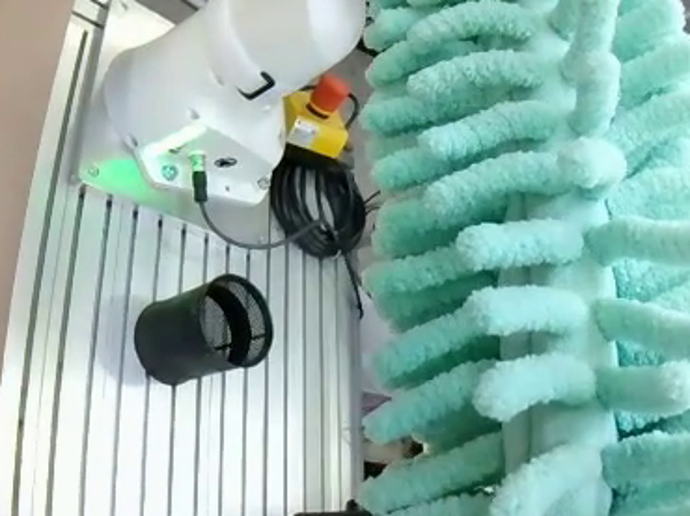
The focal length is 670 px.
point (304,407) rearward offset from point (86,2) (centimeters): 14
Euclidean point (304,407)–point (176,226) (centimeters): 25
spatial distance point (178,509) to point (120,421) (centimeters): 10
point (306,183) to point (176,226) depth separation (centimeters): 16
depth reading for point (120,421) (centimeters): 52
